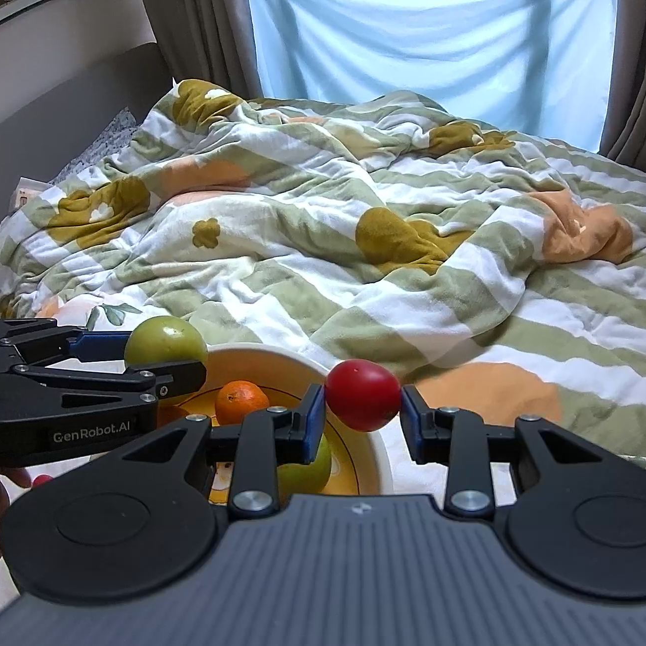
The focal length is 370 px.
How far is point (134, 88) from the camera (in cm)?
106.4
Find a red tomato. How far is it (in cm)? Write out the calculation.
Position in the image: (361, 391)
Edges: (338, 417), (386, 369)
Span in pixels = √((386 - 338)² + (417 - 369)²) = 68 px
Real span ≈ 2.4 cm
Distance = focal length × real span / span in pixels = 370 × 2.4 / 68 = 13.1 cm
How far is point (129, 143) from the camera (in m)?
0.856
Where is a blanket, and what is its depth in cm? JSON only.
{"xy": [513, 274], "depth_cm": 50.9}
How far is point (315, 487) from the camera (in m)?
0.162
